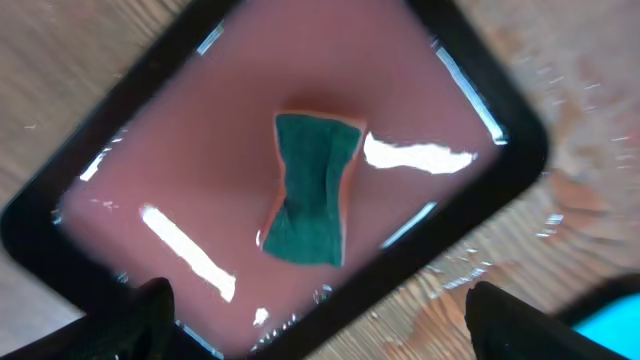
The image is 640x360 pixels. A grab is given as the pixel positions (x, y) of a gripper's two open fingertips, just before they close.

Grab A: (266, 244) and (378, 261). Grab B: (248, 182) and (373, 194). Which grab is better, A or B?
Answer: B

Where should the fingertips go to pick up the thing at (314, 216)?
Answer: [[265, 184], [357, 192]]

